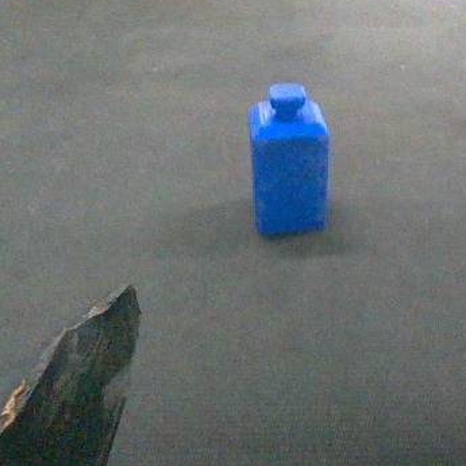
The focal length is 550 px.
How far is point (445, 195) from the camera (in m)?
0.405
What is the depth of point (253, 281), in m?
0.323
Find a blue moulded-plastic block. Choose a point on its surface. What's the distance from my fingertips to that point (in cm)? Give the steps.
Where the fingertips would meet: at (362, 315), depth: about 10.0 cm
Blue moulded-plastic block: at (289, 130), depth: about 32.8 cm
Ahead = object depth - fingertip depth = 32.8 - 10.0 = 22.8 cm
Right of the fingertips: about -2.4 cm
Down from the fingertips: about -6.0 cm
Straight-line distance = sqrt(ahead^2 + right^2 + down^2) = sqrt(22.8^2 + (-2.4)^2 + (-6.0)^2) = 23.7 cm
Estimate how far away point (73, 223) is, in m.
0.369
